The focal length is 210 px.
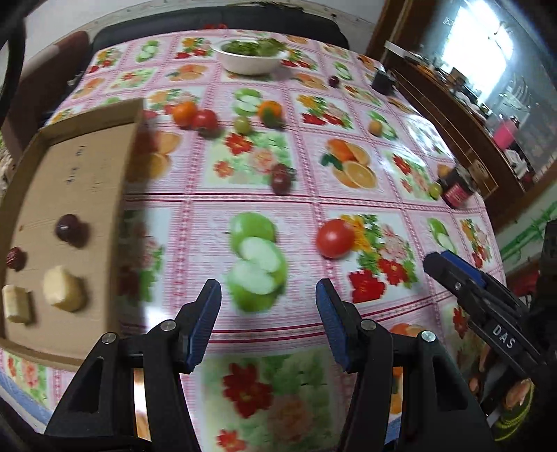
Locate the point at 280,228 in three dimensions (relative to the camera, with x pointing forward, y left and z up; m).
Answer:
(0.189, -0.011, -0.001)

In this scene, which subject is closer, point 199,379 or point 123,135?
point 199,379

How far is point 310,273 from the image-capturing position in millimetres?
172

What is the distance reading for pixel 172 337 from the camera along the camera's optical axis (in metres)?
0.07

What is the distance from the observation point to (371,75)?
456 millimetres

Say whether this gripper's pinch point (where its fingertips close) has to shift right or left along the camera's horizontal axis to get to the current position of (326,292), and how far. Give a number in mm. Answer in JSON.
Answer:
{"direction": "right", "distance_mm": 29}

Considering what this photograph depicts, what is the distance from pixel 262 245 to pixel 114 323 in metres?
0.13

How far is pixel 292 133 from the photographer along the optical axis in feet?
0.85

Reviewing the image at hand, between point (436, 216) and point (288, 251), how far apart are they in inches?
9.17

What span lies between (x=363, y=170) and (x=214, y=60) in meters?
0.39

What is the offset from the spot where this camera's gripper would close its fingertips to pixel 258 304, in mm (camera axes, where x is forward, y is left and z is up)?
(23, 7, -23)

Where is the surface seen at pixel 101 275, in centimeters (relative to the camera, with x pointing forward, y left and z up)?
(13.4, 13.7, -3.9)

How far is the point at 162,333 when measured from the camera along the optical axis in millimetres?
68

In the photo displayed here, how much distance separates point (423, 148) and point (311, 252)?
349 millimetres

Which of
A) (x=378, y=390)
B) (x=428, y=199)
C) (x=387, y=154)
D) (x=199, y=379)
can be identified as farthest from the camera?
(x=387, y=154)

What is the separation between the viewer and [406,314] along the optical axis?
161mm

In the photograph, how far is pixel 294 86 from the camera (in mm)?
331

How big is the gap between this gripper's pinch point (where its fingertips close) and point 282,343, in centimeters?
5.1

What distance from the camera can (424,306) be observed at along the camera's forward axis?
16.7cm

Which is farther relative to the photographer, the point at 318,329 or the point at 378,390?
the point at 318,329

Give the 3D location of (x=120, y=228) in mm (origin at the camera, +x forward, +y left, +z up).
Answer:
(162, 133, 0)

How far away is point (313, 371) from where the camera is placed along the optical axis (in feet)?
0.43

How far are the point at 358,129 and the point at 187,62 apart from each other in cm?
37.7

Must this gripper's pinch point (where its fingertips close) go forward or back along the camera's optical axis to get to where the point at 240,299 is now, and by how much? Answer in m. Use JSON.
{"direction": "forward", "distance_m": 0.023}

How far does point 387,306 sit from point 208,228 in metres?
0.17

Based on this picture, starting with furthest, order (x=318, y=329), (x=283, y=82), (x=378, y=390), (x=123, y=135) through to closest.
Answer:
(x=283, y=82) → (x=123, y=135) → (x=318, y=329) → (x=378, y=390)

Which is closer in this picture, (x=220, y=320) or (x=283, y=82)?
(x=220, y=320)
